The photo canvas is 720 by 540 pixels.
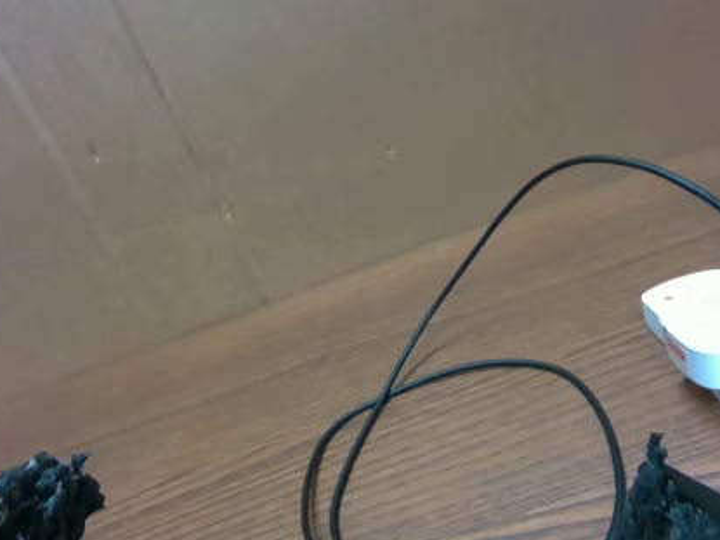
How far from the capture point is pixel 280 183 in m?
0.608

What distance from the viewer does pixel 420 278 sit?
0.568m

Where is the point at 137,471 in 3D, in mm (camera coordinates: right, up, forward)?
(-183, -166, 459)

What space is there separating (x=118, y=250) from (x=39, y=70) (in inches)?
7.87

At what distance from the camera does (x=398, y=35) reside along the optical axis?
550 mm

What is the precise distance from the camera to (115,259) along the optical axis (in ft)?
2.110

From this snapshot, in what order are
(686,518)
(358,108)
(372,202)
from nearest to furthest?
(686,518), (358,108), (372,202)

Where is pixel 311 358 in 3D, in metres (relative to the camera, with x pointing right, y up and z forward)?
(-0.044, -0.081, 0.514)

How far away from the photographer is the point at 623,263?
456mm

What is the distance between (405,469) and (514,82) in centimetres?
40.1

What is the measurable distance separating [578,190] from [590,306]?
8.59 inches

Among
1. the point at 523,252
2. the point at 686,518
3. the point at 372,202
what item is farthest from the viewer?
the point at 372,202

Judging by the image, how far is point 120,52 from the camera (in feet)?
1.825

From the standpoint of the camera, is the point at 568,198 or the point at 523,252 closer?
the point at 523,252

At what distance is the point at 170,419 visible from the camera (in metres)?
0.515

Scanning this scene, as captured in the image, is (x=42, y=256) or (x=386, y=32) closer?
(x=386, y=32)

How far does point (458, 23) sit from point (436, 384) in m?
0.350

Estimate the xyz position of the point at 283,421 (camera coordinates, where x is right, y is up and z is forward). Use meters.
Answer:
(-0.061, -0.120, 0.445)

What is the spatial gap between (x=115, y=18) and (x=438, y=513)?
0.525 metres

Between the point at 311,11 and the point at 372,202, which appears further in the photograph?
the point at 372,202

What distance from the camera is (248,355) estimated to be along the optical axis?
1.864 ft

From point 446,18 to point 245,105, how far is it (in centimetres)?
21.6

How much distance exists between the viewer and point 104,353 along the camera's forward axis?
692 millimetres
